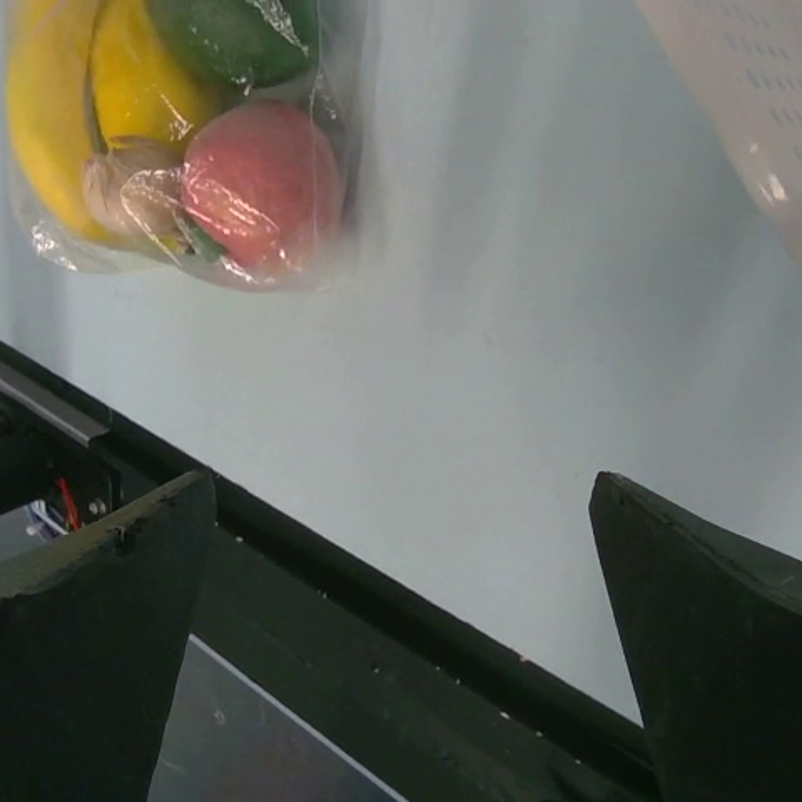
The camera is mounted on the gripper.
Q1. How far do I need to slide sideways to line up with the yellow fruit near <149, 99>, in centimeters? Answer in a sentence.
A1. To line the gripper up with the yellow fruit near <149, 99>, it needs to move 12.1cm left.

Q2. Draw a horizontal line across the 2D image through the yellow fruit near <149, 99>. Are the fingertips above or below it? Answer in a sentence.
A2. In the 2D image, the fingertips are below the yellow fruit near <149, 99>.

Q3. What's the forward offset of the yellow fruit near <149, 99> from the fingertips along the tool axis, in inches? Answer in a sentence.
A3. Along where the gripper points, the separation between its tips and the yellow fruit near <149, 99> is 8.9in.

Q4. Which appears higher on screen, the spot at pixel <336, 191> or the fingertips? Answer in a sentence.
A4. In the picture, the spot at pixel <336, 191> appears higher than the fingertips.

